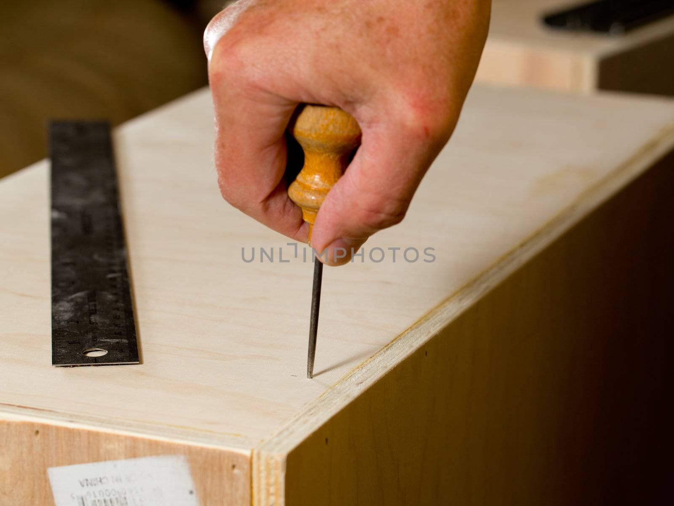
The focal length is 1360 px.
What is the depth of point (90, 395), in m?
0.487
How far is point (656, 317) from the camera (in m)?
0.792
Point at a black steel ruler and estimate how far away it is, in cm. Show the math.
Position in the image: (87, 250)
Edge pixels: (77, 121), (96, 364)
Size in pixels = √((96 - 77)² + (364 - 121)²) = 244 px
True size ≈ 11.0 cm
Depth = focal length · true size / size in pixels = 1360 · 11.0 / 244 = 61.3 cm
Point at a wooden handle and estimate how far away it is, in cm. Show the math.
Position in the image: (322, 155)
Edge pixels: (309, 242), (332, 108)
Size in pixels = √((332 - 309)² + (242 - 108)²) = 136 px
True size ≈ 4.6 cm
Depth = focal length · true size / size in pixels = 1360 · 4.6 / 136 = 46.0 cm
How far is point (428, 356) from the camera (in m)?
0.529
